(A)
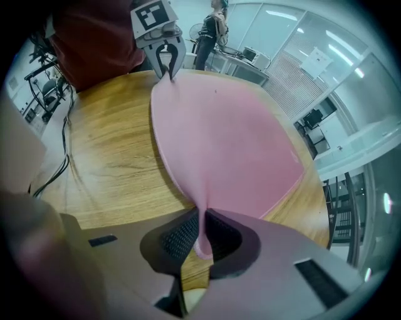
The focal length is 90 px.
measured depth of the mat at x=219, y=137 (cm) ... 15
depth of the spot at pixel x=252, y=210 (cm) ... 13
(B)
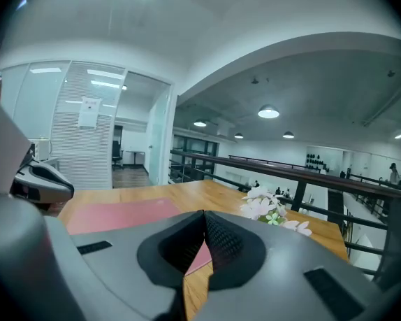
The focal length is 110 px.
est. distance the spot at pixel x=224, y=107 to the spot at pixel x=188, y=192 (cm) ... 514
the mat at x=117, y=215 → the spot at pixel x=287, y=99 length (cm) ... 507
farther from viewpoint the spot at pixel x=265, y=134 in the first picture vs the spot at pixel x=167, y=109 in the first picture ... spot at pixel x=265, y=134 in the first picture
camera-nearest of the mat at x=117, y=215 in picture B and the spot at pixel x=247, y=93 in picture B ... mat at x=117, y=215 in picture B
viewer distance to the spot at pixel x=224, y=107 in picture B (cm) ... 478
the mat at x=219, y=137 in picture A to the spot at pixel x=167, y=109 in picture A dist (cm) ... 10
